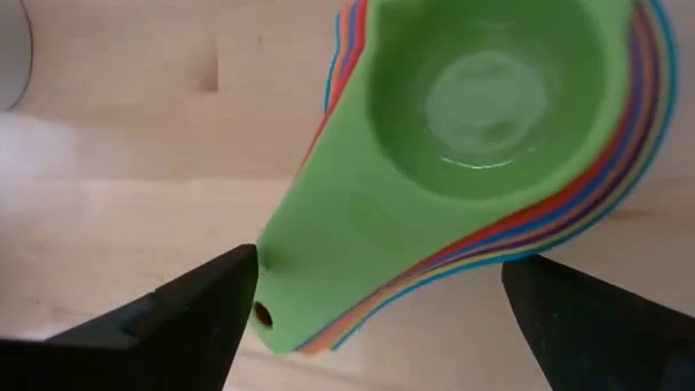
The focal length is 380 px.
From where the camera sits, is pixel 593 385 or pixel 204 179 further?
pixel 204 179

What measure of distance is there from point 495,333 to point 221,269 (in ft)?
0.386

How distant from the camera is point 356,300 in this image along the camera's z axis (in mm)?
99

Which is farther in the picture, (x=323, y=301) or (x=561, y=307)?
(x=323, y=301)

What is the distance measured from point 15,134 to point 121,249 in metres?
0.139

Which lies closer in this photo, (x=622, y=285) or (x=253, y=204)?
(x=622, y=285)

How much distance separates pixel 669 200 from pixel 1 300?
1.457ft

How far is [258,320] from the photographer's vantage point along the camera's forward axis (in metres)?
0.119

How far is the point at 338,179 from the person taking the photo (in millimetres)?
90

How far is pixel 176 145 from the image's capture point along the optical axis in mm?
215

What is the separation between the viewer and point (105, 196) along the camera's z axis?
0.245 metres

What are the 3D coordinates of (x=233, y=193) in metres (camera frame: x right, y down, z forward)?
(-0.061, -0.001, 0.201)

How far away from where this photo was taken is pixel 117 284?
9.72 inches

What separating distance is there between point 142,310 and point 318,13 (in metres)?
0.151

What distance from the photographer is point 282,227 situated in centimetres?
10.5

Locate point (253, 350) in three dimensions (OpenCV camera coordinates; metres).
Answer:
(-0.051, 0.084, 0.204)

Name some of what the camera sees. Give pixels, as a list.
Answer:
- nested measuring cups (486, 137)

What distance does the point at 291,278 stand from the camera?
0.106 meters
